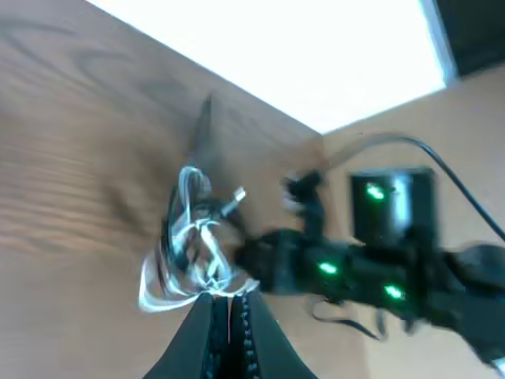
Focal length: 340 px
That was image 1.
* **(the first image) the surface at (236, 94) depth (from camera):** 0.74 meters.
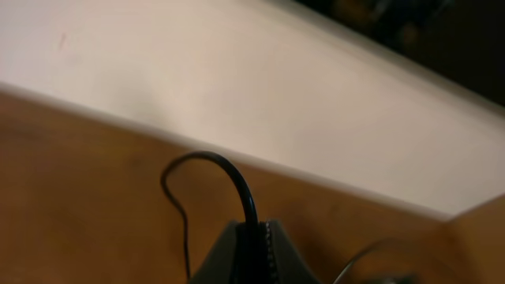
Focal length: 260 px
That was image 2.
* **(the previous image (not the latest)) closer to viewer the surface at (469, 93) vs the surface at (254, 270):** The surface at (254, 270).
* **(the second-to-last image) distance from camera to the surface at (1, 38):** 0.36 meters.
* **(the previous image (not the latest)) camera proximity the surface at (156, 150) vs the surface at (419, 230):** The surface at (419, 230).
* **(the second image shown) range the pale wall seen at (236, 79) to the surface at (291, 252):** 0.49 meters.
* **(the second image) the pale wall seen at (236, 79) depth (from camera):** 0.53 meters.
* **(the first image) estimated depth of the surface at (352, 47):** 0.70 meters.
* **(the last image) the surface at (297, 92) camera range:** 0.55 meters.
